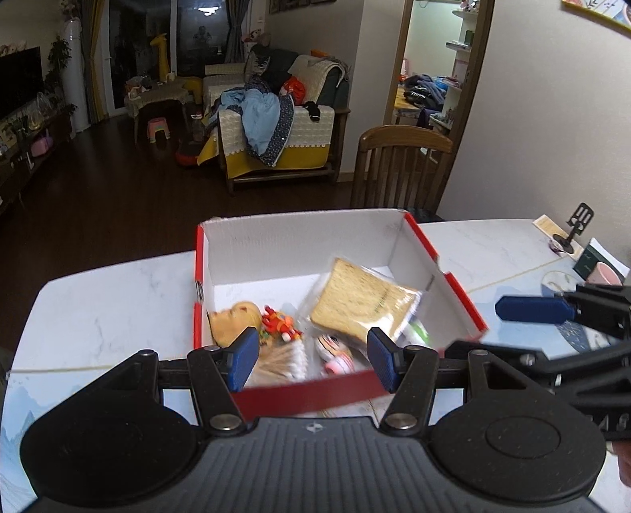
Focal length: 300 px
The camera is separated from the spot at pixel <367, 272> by 13.3 inches.
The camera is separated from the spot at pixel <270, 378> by 11.4 inches.
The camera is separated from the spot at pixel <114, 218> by 64.3 inches.
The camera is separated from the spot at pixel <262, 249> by 15.3 inches.
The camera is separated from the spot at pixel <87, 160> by 89.0 inches.
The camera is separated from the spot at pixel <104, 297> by 14.3 inches.
